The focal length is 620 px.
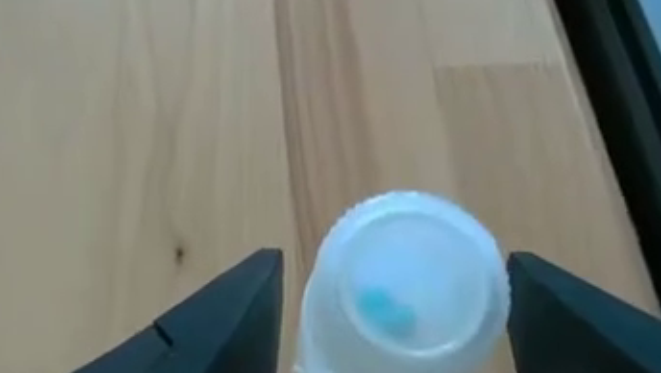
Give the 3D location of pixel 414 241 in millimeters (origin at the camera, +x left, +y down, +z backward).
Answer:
(-13, 9, -101)

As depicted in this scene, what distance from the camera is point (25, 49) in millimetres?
183

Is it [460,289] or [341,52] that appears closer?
[460,289]

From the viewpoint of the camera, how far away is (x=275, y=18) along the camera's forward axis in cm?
19.7

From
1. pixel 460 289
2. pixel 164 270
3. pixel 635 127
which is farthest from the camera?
pixel 635 127

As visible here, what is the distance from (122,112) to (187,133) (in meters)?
0.020

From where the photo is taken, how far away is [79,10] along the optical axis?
191 millimetres

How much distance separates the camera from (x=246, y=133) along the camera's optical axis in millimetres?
178

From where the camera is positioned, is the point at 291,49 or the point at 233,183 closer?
the point at 233,183

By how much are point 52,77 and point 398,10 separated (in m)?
0.110

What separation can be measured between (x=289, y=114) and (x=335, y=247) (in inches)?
3.38

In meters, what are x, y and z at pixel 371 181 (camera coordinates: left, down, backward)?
(-0.012, -0.001, -0.176)

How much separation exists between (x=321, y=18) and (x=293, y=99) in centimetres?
3.3

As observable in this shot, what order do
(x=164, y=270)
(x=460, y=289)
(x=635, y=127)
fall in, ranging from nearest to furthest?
(x=460, y=289) → (x=164, y=270) → (x=635, y=127)

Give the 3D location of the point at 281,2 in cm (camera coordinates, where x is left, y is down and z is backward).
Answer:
(1.6, -6.0, -20.0)

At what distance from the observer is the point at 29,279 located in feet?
0.509

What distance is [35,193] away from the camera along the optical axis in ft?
0.540

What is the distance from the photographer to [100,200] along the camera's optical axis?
166mm

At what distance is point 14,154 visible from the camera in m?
0.169

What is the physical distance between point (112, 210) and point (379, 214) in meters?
0.090

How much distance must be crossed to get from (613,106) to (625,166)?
0.020 m

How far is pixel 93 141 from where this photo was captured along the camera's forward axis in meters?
0.173

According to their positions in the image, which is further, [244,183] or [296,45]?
[296,45]
